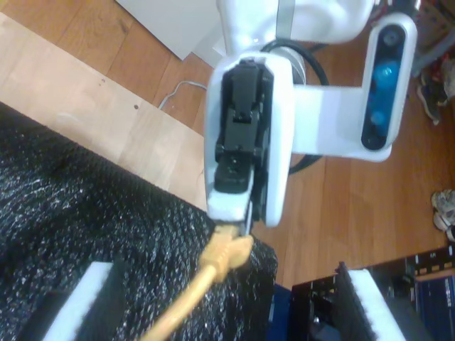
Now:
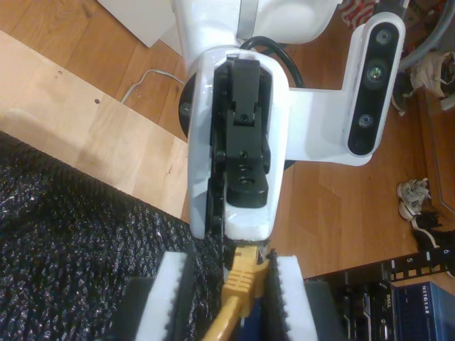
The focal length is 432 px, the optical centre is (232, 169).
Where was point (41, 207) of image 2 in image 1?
[88, 199]
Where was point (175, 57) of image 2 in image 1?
[207, 68]
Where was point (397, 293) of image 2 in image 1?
[420, 288]
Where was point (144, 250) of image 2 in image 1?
[179, 241]
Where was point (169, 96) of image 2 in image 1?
[201, 106]
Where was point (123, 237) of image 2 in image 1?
[160, 229]
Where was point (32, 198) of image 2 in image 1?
[80, 191]
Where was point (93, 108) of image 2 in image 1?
[133, 113]
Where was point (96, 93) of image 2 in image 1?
[135, 99]
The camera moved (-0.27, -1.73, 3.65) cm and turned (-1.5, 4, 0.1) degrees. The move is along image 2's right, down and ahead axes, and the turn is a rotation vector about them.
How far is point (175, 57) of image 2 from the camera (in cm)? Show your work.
Same point in image 1: (207, 68)
Lens distortion: small
Corrected for the turn = (207, 68) rotated by (1.5, -4, -0.1) degrees = (176, 55)
Disparity in y = 55 − 57 = -2 px, too small to triangulate
Estimated depth ≈ 221.3 cm
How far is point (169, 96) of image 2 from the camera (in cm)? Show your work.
Same point in image 1: (201, 106)
Lens distortion: small
Corrected for the turn = (201, 106) rotated by (1.5, -4, -0.1) degrees = (170, 94)
Disparity in y = 94 − 96 = -2 px, too small to triangulate
Estimated depth ≈ 208.5 cm
